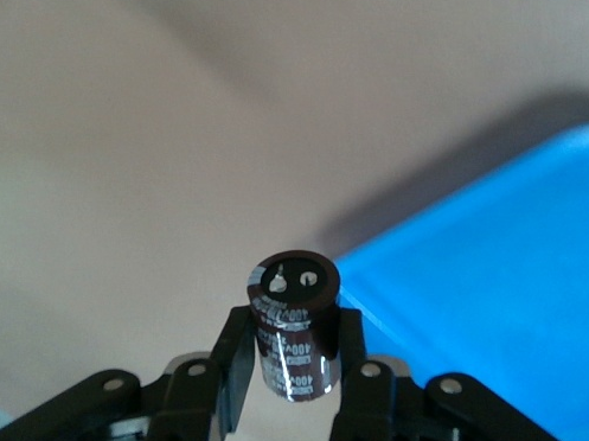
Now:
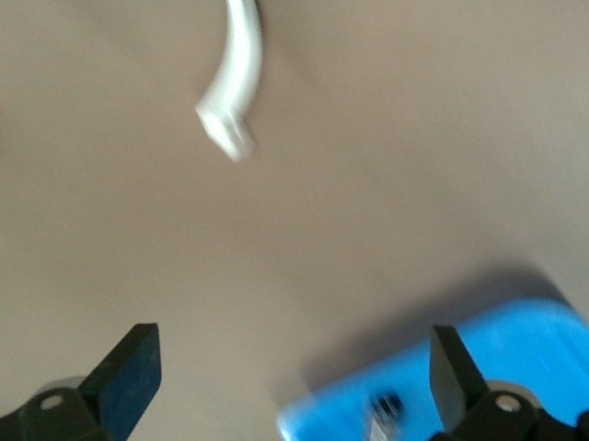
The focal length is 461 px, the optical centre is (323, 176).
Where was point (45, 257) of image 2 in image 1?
[22, 110]
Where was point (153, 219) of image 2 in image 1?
[128, 51]
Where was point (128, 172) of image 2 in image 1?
out of view
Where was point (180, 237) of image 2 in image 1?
[161, 71]
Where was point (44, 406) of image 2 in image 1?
on the gripper
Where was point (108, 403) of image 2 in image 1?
on the gripper
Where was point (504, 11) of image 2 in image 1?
out of view
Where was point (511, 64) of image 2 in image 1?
out of view
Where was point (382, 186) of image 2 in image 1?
out of view
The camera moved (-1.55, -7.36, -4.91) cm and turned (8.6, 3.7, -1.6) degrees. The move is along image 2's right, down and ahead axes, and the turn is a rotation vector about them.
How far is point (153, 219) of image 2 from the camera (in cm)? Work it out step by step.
Match in image 1: (128, 51)
Lens distortion: small
With the camera's turn undone = (128, 51) rotated by (-8.6, -3.7, 1.6) degrees = (101, 115)
Parallax in y = 115 − 219 = -104 px
Pixels from centre = 115 − 176 = -61 px
Depth = (focal length × move down − pixels from centre × move ahead) ÷ parallax = (461 × (-7.36) − (-61) × (-4.91)) ÷ (-104) = (-3392.96 − 299.51) ÷ (-104) = -3692.47 ÷ (-104) = 35.5 cm
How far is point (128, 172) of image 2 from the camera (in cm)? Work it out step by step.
Match in image 1: out of view, so can't triangulate
Estimated depth ≈ 33.2 cm
